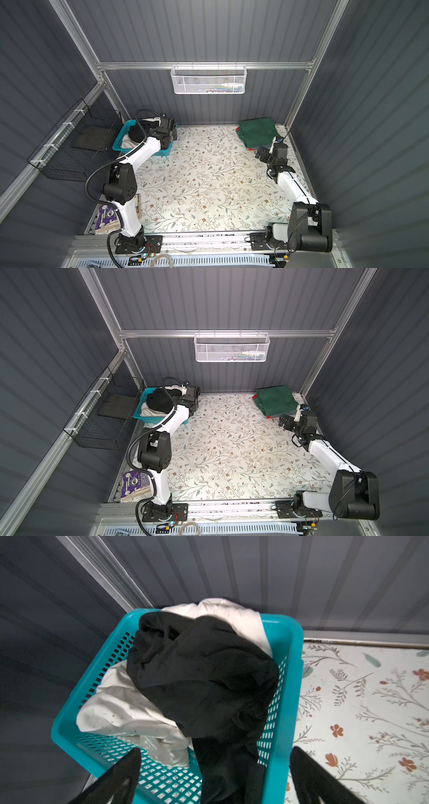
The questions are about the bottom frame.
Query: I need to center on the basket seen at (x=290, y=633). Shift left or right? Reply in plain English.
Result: Horizontally, the basket seen at (x=290, y=633) is offset from the gripper to the right.
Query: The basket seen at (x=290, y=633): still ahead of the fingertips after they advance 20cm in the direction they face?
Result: no
